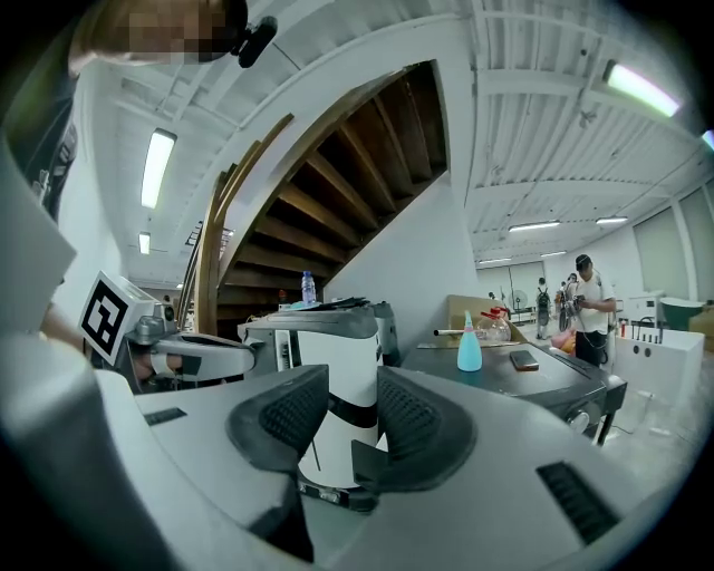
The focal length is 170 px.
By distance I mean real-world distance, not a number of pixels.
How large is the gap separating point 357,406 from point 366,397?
5.0 cm

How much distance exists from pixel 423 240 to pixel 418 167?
771 millimetres

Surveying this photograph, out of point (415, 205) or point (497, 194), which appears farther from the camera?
point (497, 194)

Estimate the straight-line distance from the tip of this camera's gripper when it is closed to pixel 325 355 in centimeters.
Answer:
55.9

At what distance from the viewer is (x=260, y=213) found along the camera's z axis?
3.077ft

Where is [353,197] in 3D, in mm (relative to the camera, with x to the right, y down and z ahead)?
(-24, -733, 1346)

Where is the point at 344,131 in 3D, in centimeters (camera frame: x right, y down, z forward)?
(-7.1, -92.4, 81.4)

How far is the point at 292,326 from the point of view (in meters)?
0.66

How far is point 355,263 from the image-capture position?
2.01m

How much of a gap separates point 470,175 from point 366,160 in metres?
1.28

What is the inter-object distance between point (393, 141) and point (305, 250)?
46.70 inches

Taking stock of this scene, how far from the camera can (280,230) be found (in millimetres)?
1225

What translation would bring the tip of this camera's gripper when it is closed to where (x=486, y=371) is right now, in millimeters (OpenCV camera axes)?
(431, 232, 324)

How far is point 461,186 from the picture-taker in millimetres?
1694

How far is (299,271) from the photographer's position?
1.70 meters

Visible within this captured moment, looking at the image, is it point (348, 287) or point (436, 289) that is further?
point (348, 287)

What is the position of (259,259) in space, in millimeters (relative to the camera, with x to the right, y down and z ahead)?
(-793, -204, 1276)

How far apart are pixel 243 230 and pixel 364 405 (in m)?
1.23

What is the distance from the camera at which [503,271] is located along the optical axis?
15.117 ft

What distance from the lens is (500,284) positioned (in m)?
4.62

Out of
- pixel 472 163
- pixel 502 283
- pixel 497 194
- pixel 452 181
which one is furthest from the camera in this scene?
pixel 502 283

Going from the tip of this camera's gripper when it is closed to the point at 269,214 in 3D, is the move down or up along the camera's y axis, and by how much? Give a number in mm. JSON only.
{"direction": "up", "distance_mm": 571}

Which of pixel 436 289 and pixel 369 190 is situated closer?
pixel 369 190

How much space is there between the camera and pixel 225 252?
1.13 m

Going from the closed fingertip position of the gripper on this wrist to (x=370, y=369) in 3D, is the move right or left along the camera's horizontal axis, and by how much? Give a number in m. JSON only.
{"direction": "right", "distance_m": 0.070}

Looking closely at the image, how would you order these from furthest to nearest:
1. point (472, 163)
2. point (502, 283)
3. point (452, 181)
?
point (502, 283), point (452, 181), point (472, 163)

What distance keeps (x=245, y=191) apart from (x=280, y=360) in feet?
5.58
